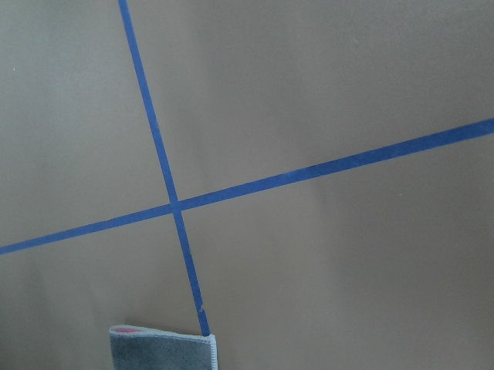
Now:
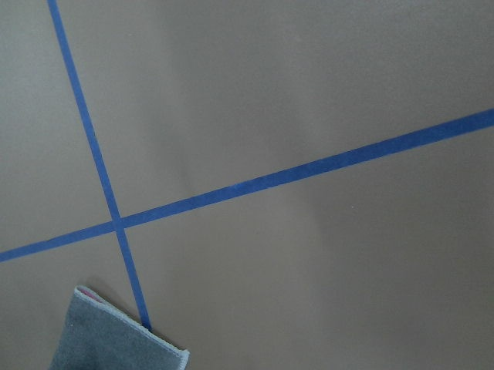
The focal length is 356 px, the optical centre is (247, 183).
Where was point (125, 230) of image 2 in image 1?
[182, 212]
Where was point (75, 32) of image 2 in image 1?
[143, 31]
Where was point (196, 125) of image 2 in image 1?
[254, 117]
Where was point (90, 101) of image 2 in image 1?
[154, 94]
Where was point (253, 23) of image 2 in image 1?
[312, 24]
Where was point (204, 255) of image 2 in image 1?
[257, 237]
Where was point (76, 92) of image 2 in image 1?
[142, 86]
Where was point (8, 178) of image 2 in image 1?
[73, 163]
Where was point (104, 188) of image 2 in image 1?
[164, 173]
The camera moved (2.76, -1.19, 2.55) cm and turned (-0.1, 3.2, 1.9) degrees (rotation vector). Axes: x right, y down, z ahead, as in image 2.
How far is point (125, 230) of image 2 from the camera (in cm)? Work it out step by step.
In image 1: (182, 212)
Lens distortion: small
With the camera's turn undone = (182, 212) rotated by (0.1, -3.2, -1.9) degrees = (162, 214)
Parallax in x = 162 − 125 = 37 px
Pixels from centre = 162 − 247 = -85 px
Depth = (focal length × move right − pixels from centre × move ahead) / parallax = (356 × 2.76 − (-85) × 2.55) / 37 = (982.56 − (-216.75)) / 37 = 1199.31 / 37 = 32.4 cm
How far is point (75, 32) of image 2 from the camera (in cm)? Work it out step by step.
In image 1: (143, 31)
Lens distortion: small
With the camera's turn undone = (143, 31) rotated by (0.1, -3.2, -1.9) degrees = (116, 31)
Parallax in x = 116 − 75 = 41 px
Pixels from centre = 116 − 247 = -131 px
Depth = (focal length × move right − pixels from centre × move ahead) / parallax = (356 × 2.76 − (-131) × 2.55) / 41 = (982.56 − (-334.05)) / 41 = 1316.61 / 41 = 32.1 cm
